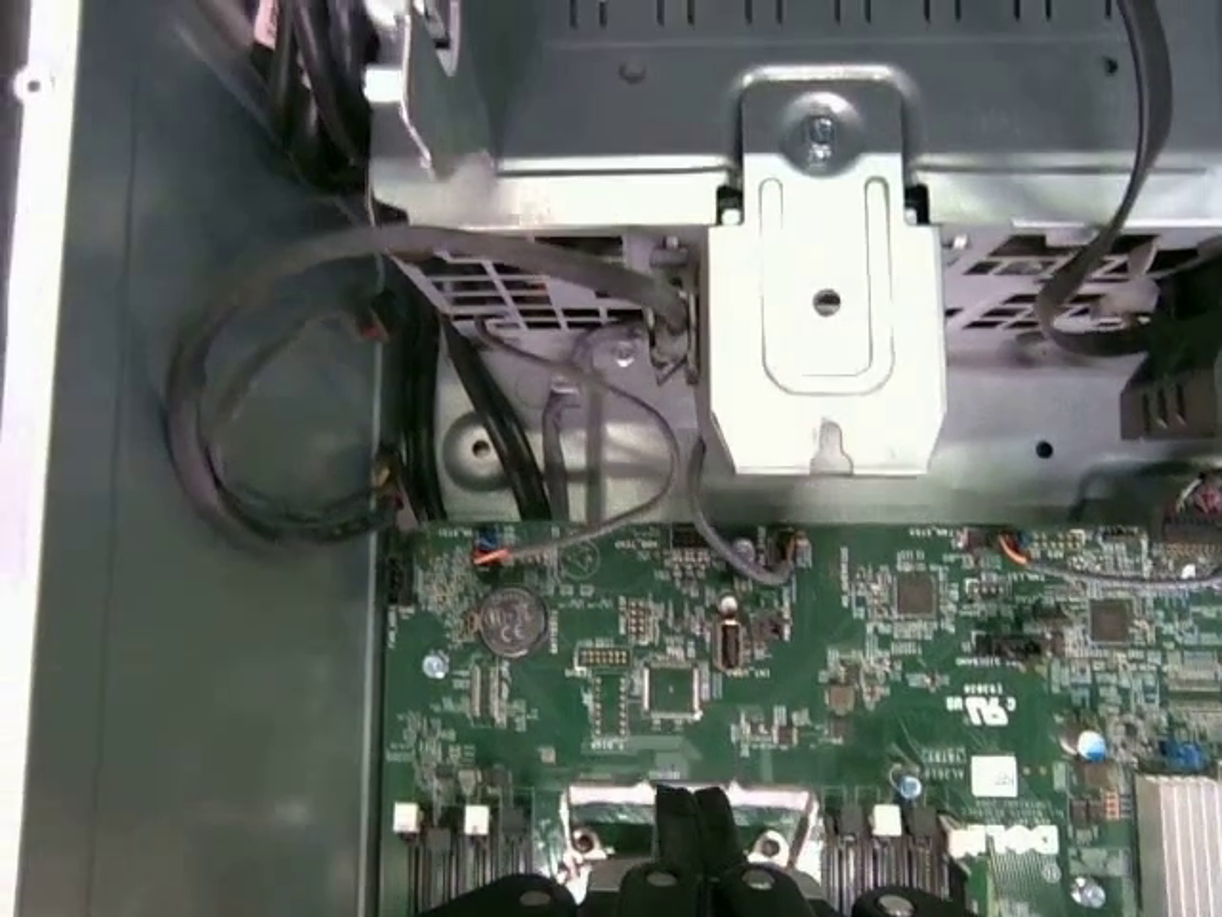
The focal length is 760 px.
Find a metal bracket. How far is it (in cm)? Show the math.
Position in the image: (825, 371)
Opposite edges: (818, 81), (828, 473)
Size in the image = sqrt((828 - 818)^2 + (473 - 81)^2) = 392 px
Actual size ≈ 8.2 cm
Depth = focal length * actual size / size in the image = 760 * 8.2 / 392 = 15.9 cm
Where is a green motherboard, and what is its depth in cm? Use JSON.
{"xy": [930, 715], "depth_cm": 22.7}
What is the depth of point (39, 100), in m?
0.089
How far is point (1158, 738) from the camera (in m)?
0.224
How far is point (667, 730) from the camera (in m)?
0.229
